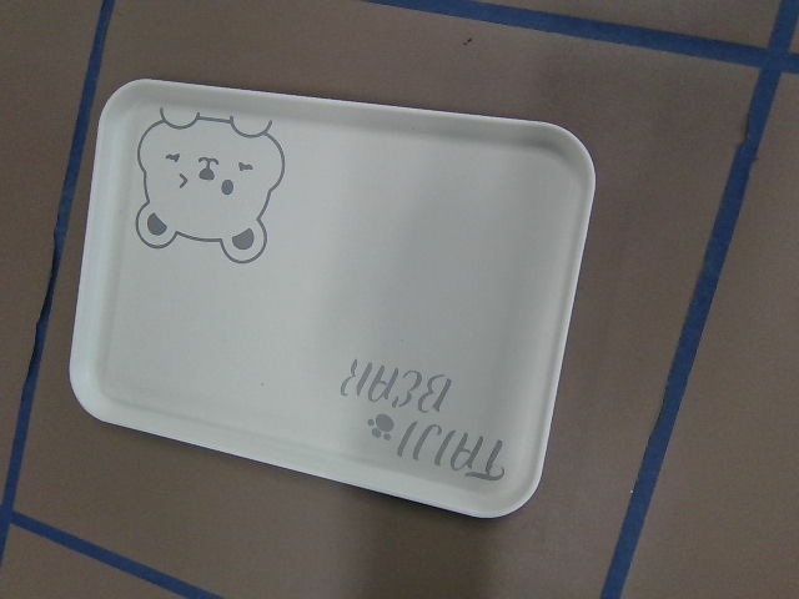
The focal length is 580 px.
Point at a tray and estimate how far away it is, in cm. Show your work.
Position in the image: (328, 286)
Edge pixels: (83, 268), (567, 326)
Size in pixels = sqrt((567 - 83)**2 + (326 - 268)**2) = 487 px
True size ~ 30.9 cm
Depth = focal length * true size / size in pixels = 580 * 30.9 / 487 = 36.8 cm
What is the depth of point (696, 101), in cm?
30.6
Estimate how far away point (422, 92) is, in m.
0.34
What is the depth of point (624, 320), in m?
0.32
